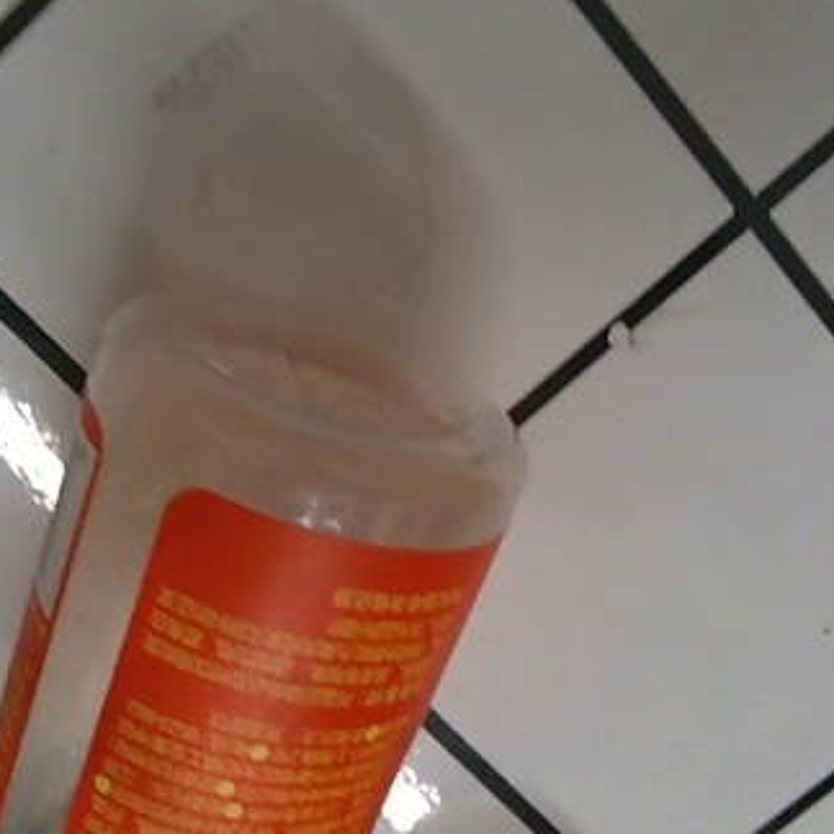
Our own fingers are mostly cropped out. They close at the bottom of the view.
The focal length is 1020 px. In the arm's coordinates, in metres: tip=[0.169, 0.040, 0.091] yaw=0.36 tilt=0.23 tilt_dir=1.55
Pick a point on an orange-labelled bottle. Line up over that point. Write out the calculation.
Orange-labelled bottle: at (243, 796)
Where the gripper would land: (347, 669)
Gap right in the picture ~ -0.012 m
Gap up in the picture ~ -0.016 m
Picture right, in the arm's axes = (cos(yaw), sin(yaw)) = (cos(0.36), sin(0.36)) = (0.936, 0.352)
Picture up, in the arm's axes = (-sin(yaw), cos(yaw)) = (-0.352, 0.936)
Move = gap right * picture right + gap up * picture up = -0.012 * (0.936, 0.352) + (-0.016) * (-0.352, 0.936) = (-0.006, -0.019) m
New position = tip + move = (0.169, 0.040) + (-0.006, -0.019) = (0.163, 0.021) m
Distance to move = sqrt((-0.006)**2 + (-0.019)**2) = 0.01992 m
Lined up to begin with (within 0.02 m)? 0.01992 < 0.02, so yes
